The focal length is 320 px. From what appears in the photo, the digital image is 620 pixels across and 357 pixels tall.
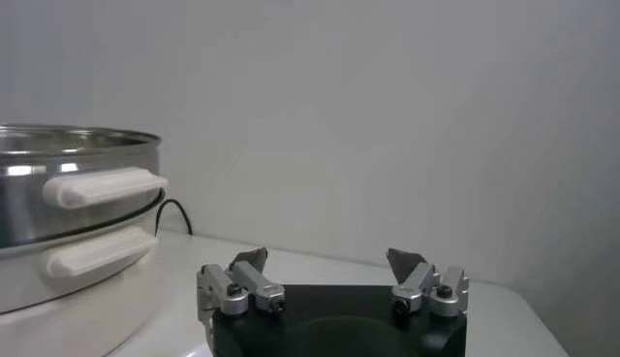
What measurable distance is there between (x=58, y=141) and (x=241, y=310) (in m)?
0.474

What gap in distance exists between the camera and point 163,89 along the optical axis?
622 mm

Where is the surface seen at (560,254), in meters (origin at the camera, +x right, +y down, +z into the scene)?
(0.388, 0.117, 0.494)

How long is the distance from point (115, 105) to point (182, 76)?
0.564 feet

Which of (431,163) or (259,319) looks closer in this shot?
(259,319)

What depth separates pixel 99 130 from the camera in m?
0.464

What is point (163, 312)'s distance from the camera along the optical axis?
41.4 centimetres

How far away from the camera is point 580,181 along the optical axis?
467 mm

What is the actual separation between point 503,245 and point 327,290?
1.523 ft

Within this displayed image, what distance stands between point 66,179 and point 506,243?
0.582 metres

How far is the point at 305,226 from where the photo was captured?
1.958ft

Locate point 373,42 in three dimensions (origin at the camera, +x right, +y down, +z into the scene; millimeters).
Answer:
(95, -218, 502)

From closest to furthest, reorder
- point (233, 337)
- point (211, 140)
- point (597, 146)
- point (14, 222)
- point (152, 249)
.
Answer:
point (233, 337), point (14, 222), point (152, 249), point (597, 146), point (211, 140)

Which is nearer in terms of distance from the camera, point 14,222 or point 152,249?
point 14,222

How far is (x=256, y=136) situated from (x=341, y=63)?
0.656 ft

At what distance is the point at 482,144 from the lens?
0.489 meters

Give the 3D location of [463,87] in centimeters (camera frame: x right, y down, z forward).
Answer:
(22.8, -14.0, 48.1)

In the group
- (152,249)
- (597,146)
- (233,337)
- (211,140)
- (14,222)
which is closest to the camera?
(233,337)

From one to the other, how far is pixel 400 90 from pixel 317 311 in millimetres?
436

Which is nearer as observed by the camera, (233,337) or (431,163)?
(233,337)

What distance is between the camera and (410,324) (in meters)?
0.136

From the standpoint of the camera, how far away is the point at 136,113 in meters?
0.646

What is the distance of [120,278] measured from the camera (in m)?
0.327
